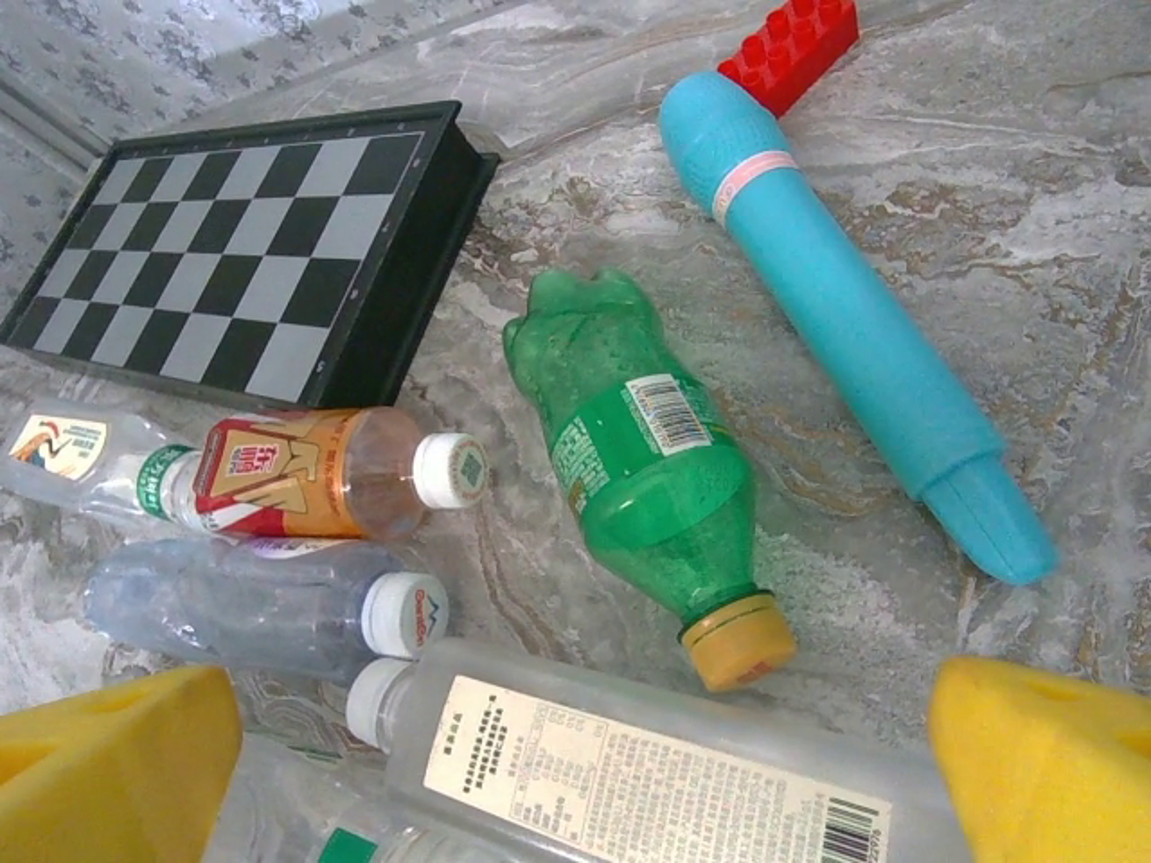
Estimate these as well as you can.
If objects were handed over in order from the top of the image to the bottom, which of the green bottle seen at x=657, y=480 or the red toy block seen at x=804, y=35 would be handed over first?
the red toy block
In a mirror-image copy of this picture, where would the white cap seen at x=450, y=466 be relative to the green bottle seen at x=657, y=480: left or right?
right
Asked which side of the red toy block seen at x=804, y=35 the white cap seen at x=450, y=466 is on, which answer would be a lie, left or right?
right
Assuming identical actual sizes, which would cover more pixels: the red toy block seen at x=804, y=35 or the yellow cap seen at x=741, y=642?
the yellow cap
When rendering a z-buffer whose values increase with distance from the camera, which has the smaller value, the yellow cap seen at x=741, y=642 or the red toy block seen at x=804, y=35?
the yellow cap
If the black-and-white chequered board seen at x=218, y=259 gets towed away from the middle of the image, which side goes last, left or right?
right
